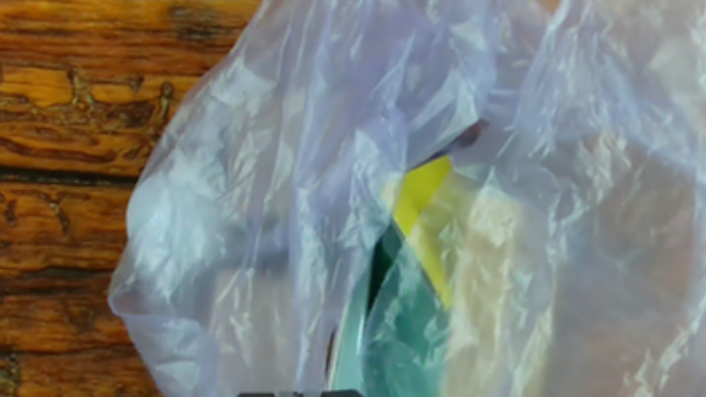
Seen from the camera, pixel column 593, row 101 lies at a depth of 0.35 m.
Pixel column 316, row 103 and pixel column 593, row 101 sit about 0.12 m from each other.
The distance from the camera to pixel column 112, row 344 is 0.43 m.
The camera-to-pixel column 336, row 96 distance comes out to 0.34 m.
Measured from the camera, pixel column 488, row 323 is 0.34 m away.
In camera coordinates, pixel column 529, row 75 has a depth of 0.35 m.
